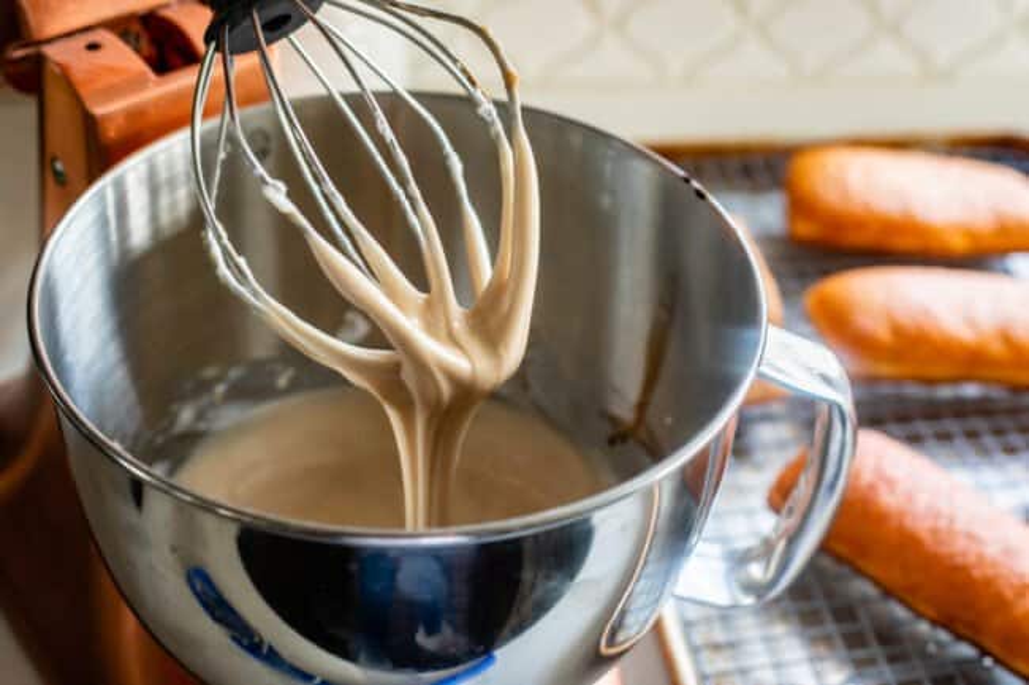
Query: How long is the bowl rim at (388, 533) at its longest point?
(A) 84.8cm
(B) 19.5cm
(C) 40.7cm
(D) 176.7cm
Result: B
